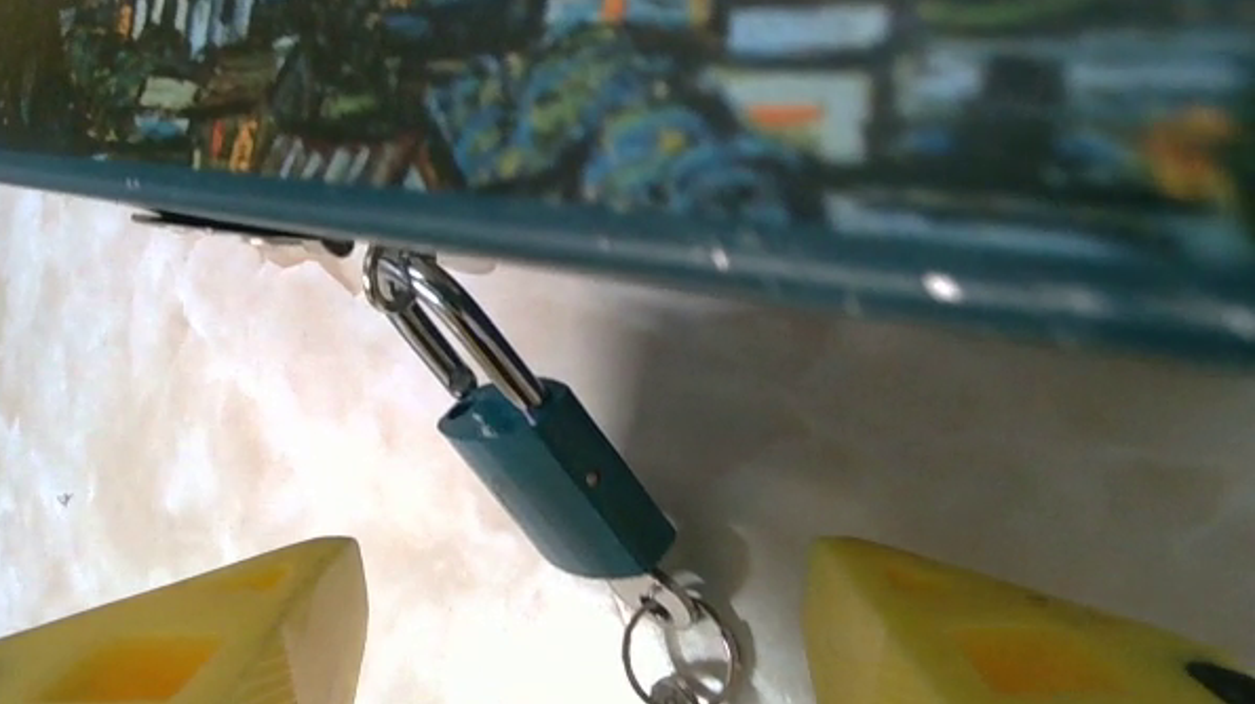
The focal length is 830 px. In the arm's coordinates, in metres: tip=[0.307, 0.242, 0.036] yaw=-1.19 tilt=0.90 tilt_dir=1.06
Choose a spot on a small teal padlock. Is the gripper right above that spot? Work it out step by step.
Small teal padlock: pixel (549, 475)
Going straight down, the gripper lands at: (635, 568)
Gap right in the image ≈ -0.004 m
Gap up in the image ≈ 0.012 m
Image right, in the arm's axes = (cos(yaw), sin(yaw)) = (cos(-1.19), sin(-1.19)) = (0.372, -0.928)
Image up, in the arm's axes = (-sin(yaw), cos(yaw)) = (0.928, 0.372)
Move = gap right × image right + gap up × image up = -0.004 × (0.372, -0.928) + 0.012 × (0.928, 0.372) = (0.010, 0.008) m
Target = tip + move = (0.307, 0.242) + (0.010, 0.008) = (0.317, 0.250) m
Length of the move = √(0.010² + 0.008²) = 0.013 m
Lined up (within 0.02 m)? 0.013 < 0.02, so yes
